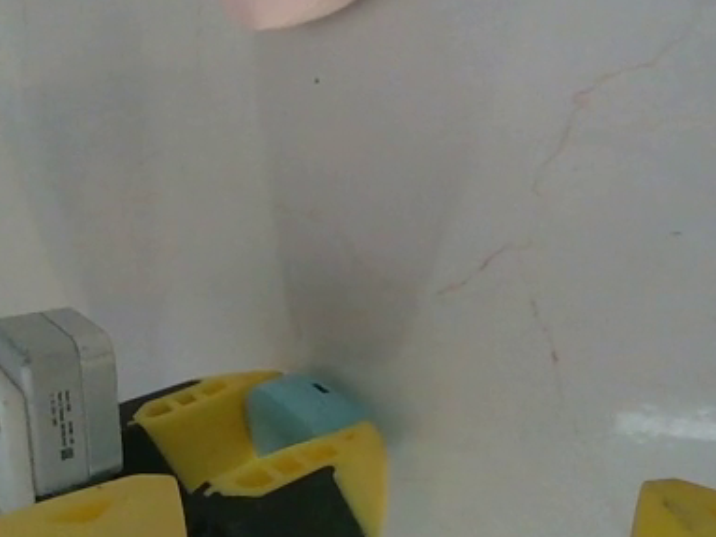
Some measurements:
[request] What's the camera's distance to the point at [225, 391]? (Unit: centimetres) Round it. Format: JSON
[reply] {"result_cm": 28}
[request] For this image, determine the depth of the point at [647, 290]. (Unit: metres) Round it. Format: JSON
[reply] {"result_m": 0.19}
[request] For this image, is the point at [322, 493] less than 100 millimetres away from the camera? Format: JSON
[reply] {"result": false}
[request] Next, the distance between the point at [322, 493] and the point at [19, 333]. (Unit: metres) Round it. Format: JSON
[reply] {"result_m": 0.10}
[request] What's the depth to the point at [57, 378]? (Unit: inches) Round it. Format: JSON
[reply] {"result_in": 8}
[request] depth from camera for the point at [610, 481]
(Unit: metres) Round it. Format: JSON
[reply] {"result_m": 0.21}
